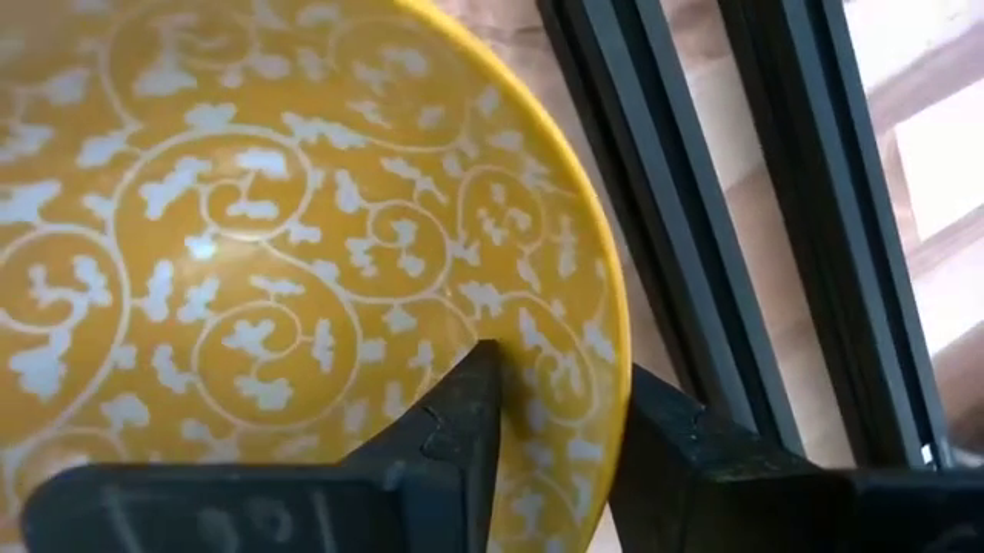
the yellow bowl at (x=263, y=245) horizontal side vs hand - Left
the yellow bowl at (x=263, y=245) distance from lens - 0.11 metres
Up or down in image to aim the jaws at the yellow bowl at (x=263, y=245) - Up
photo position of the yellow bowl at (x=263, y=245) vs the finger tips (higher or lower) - Higher
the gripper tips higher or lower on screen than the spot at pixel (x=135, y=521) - Higher
